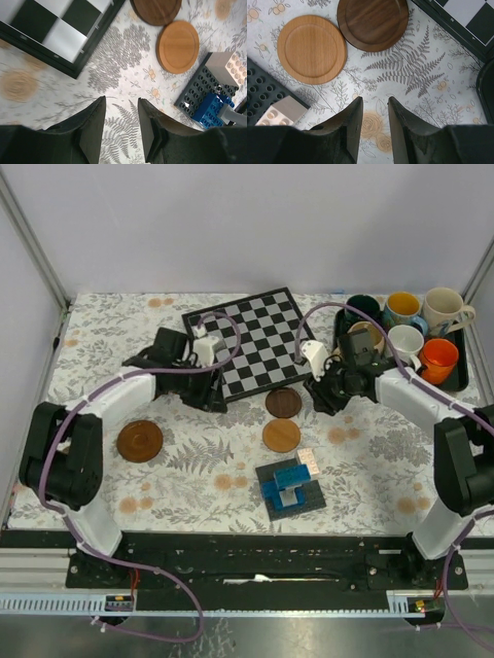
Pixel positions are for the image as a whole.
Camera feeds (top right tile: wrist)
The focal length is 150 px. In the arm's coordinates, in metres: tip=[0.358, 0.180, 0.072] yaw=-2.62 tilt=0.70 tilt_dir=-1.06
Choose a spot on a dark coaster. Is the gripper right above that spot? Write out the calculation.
Dark coaster: pixel (372, 21)
Going straight down, the gripper lands at: (375, 85)
Gap right in the picture ≈ -0.003 m
Gap up in the picture ≈ 0.085 m
Picture right, in the arm's axes = (cos(yaw), sin(yaw)) = (cos(-2.62), sin(-2.62)) = (-0.867, -0.498)
Picture up, in the arm's axes = (-sin(yaw), cos(yaw)) = (0.498, -0.867)
Move = gap right × picture right + gap up × picture up = -0.003 × (-0.867, -0.498) + 0.085 × (0.498, -0.867) = (0.045, -0.072) m
Goal = tip + move = (0.358, 0.180) + (0.045, -0.072) = (0.403, 0.108) m
Length of the move = √(0.045² + (-0.072)²) = 0.085 m
Lined up (within 0.02 m)? 0.085 ≥ 0.02, so no
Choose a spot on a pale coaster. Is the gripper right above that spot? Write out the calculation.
Pale coaster: pixel (311, 49)
Going straight down, the gripper lands at: (375, 85)
Gap right in the picture ≈ -0.083 m
Gap up in the picture ≈ 0.051 m
Picture right, in the arm's axes = (cos(yaw), sin(yaw)) = (cos(-2.62), sin(-2.62)) = (-0.867, -0.498)
Picture up, in the arm's axes = (-sin(yaw), cos(yaw)) = (0.498, -0.867)
Move = gap right × picture right + gap up × picture up = -0.083 × (-0.867, -0.498) + 0.051 × (0.498, -0.867) = (0.097, -0.003) m
Goal = tip + move = (0.358, 0.180) + (0.097, -0.003) = (0.455, 0.177) m
Length of the move = √(0.097² + (-0.003)²) = 0.097 m
Lined up (within 0.02 m)? 0.097 ≥ 0.02, so no
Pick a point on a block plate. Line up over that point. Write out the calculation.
Block plate: pixel (249, 83)
Going straight down, the gripper lands at: (375, 85)
Gap right in the picture ≈ -0.168 m
Gap up in the picture ≈ 0.007 m
Picture right, in the arm's axes = (cos(yaw), sin(yaw)) = (cos(-2.62), sin(-2.62)) = (-0.867, -0.498)
Picture up, in the arm's axes = (-sin(yaw), cos(yaw)) = (0.498, -0.867)
Move = gap right × picture right + gap up × picture up = -0.168 × (-0.867, -0.498) + 0.007 × (0.498, -0.867) = (0.149, 0.078) m
Goal = tip + move = (0.358, 0.180) + (0.149, 0.078) = (0.507, 0.258) m
Length of the move = √(0.149² + 0.078²) = 0.168 m
Lined up to begin with (within 0.02 m)? 0.168 ≥ 0.02, so no
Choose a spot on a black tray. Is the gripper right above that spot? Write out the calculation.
Black tray: pixel (493, 97)
Going straight down, the gripper lands at: (375, 85)
Gap right in the picture ≈ 0.171 m
Gap up in the picture ≈ -0.018 m
Picture right, in the arm's axes = (cos(yaw), sin(yaw)) = (cos(-2.62), sin(-2.62)) = (-0.867, -0.498)
Picture up, in the arm's axes = (-sin(yaw), cos(yaw)) = (0.498, -0.867)
Move = gap right × picture right + gap up × picture up = 0.171 × (-0.867, -0.498) + (-0.018) × (0.498, -0.867) = (-0.157, -0.070) m
Goal = tip + move = (0.358, 0.180) + (-0.157, -0.070) = (0.201, 0.110) m
Length of the move = √((-0.157)² + (-0.070)²) = 0.172 m
Lined up (within 0.02 m)? 0.172 ≥ 0.02, so no
